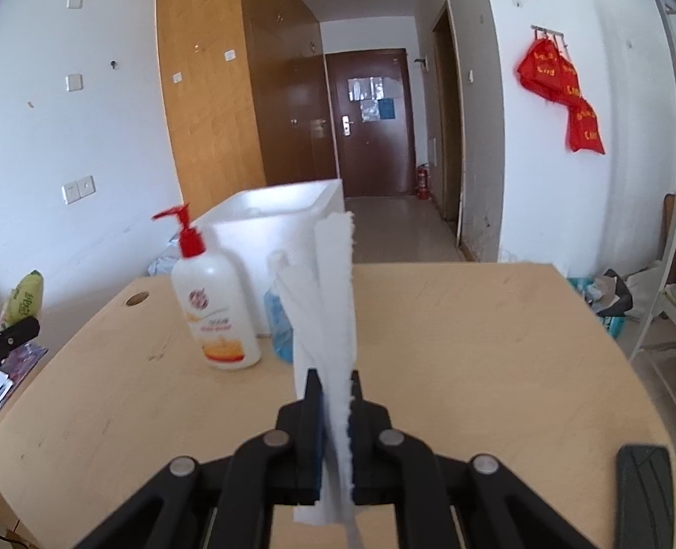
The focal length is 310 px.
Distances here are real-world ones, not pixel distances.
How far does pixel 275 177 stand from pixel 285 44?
1.192m

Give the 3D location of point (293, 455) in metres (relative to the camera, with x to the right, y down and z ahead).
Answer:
(-0.012, 0.049, 0.073)

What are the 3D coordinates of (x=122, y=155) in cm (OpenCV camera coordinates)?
(-107.8, -63.3, 119.0)

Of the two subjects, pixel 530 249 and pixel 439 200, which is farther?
pixel 439 200

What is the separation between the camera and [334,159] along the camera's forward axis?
3.847m

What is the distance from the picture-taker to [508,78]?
3.573ft

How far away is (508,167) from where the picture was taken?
130.6cm

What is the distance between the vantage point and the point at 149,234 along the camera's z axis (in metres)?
1.441

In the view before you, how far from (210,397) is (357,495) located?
0.294 m

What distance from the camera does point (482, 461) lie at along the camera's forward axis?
62 millimetres

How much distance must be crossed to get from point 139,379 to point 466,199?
2.266 metres

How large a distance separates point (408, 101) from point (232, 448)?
407.5 centimetres

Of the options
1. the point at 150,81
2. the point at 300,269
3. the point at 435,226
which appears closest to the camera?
the point at 300,269

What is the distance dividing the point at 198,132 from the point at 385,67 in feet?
9.297

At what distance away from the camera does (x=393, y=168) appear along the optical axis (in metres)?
3.854

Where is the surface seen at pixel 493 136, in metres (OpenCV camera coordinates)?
(0.838, -0.759, 1.392)

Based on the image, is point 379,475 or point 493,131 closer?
point 379,475

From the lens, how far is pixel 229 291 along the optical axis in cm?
29.9

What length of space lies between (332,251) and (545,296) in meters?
0.444

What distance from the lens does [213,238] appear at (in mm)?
333

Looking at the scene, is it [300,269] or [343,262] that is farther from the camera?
[300,269]

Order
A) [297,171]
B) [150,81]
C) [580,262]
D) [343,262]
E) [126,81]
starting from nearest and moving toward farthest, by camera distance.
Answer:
[343,262] < [126,81] < [150,81] < [580,262] < [297,171]

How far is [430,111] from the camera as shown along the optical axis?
9.965 ft
